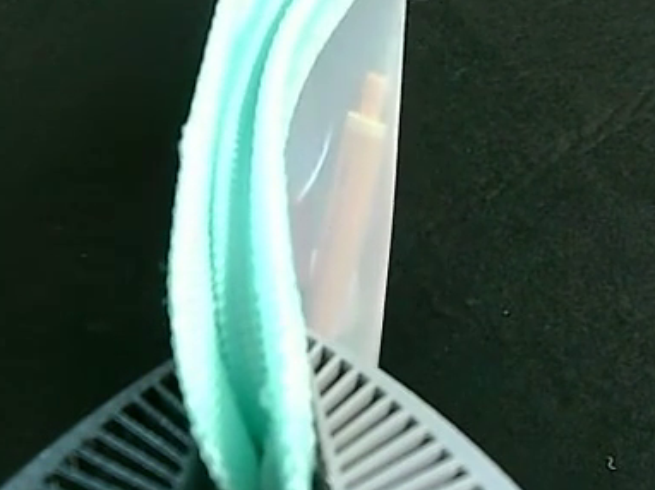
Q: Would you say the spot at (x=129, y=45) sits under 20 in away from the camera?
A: Yes.
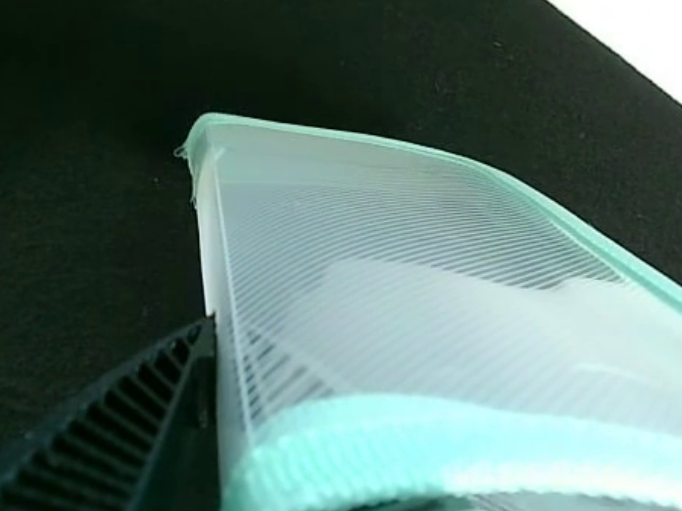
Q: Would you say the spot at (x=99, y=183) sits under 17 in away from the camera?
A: Yes.
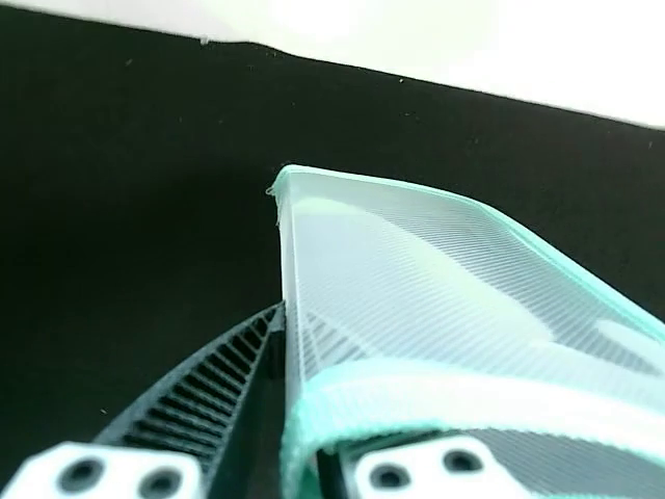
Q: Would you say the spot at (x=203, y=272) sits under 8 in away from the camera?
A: No.
